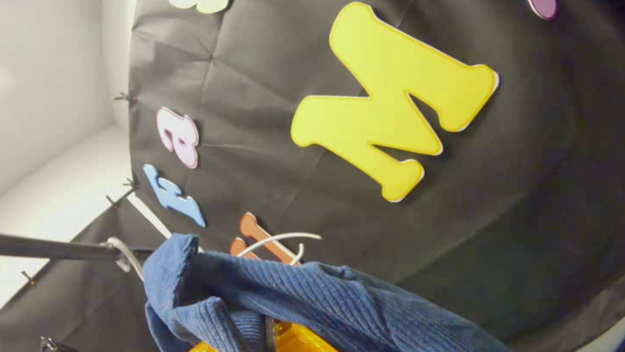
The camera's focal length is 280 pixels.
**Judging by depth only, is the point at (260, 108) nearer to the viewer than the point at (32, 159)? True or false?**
True

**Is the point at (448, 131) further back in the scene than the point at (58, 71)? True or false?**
False

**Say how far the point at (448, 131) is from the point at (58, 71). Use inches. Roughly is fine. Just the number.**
90

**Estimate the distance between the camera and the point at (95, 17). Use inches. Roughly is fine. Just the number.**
49

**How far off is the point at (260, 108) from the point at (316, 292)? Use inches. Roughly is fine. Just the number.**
22

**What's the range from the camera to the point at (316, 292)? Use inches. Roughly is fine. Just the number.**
5

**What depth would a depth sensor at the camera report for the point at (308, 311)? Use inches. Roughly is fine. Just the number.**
5

